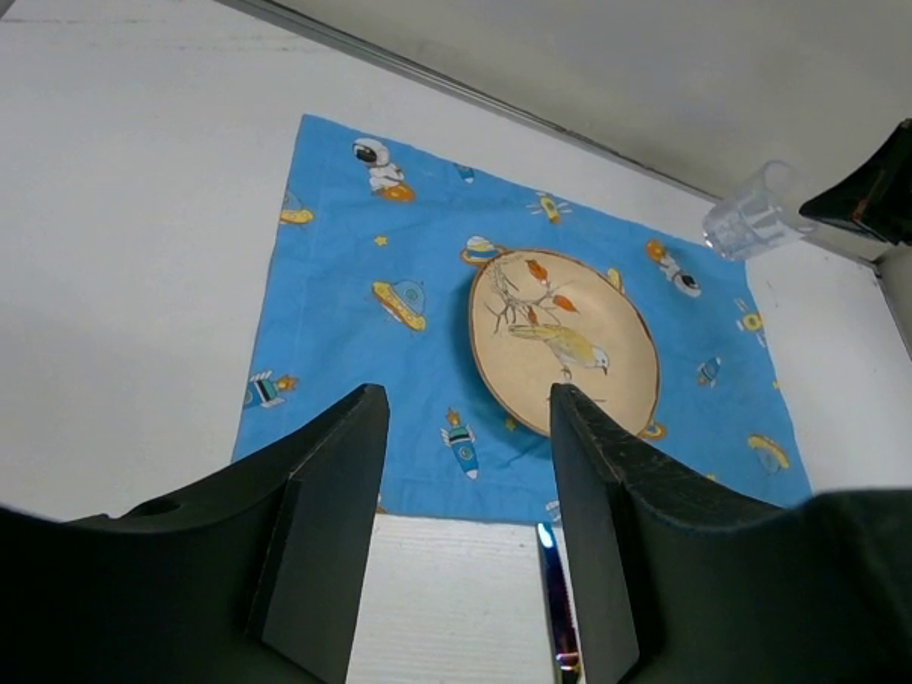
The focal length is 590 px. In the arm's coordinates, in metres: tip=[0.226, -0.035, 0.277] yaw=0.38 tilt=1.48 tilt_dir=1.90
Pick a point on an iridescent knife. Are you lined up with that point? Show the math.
Iridescent knife: pixel (552, 574)
Spot straight below the gripper: (291, 580)
Offset right in the picture ≈ 0.185 m
Offset up in the picture ≈ 0.018 m
Picture right, in the arm's axes = (cos(yaw), sin(yaw)) = (cos(0.38), sin(0.38)) = (0.929, 0.371)
Picture up, in the arm's axes = (-sin(yaw), cos(yaw)) = (-0.371, 0.929)
Move = offset right · picture right + offset up · picture up = 0.185 · (0.929, 0.371) + 0.018 · (-0.371, 0.929) = (0.165, 0.085) m
New position = tip + move = (0.226, -0.035) + (0.165, 0.085) = (0.391, 0.050) m
Length of the move = √(0.165² + 0.085²) = 0.186 m
Lined up (within 0.02 m)? 0.186 ≥ 0.02, so no
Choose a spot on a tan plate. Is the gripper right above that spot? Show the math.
Tan plate: pixel (549, 320)
Spot straight below the gripper: (291, 580)
Offset right in the picture ≈ 0.192 m
Offset up in the picture ≈ 0.238 m
Picture right, in the arm's axes = (cos(yaw), sin(yaw)) = (cos(0.38), sin(0.38)) = (0.929, 0.371)
Picture up, in the arm's axes = (-sin(yaw), cos(yaw)) = (-0.371, 0.929)
Move = offset right · picture right + offset up · picture up = 0.192 · (0.929, 0.371) + 0.238 · (-0.371, 0.929) = (0.090, 0.292) m
New position = tip + move = (0.226, -0.035) + (0.090, 0.292) = (0.316, 0.257) m
Length of the move = √(0.090² + 0.292²) = 0.306 m
Lined up (within 0.02 m)? 0.306 ≥ 0.02, so no
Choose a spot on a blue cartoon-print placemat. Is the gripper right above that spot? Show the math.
Blue cartoon-print placemat: pixel (390, 226)
Spot straight below the gripper: (291, 580)
Offset right in the picture ≈ 0.036 m
Offset up in the picture ≈ 0.298 m
Picture right, in the arm's axes = (cos(yaw), sin(yaw)) = (cos(0.38), sin(0.38)) = (0.929, 0.371)
Picture up, in the arm's axes = (-sin(yaw), cos(yaw)) = (-0.371, 0.929)
Move = offset right · picture right + offset up · picture up = 0.036 · (0.929, 0.371) + 0.298 · (-0.371, 0.929) = (-0.077, 0.290) m
New position = tip + move = (0.226, -0.035) + (-0.077, 0.290) = (0.149, 0.255) m
Length of the move = √((-0.077)² + 0.290²) = 0.300 m
Lined up (within 0.02 m)? 0.300 ≥ 0.02, so no
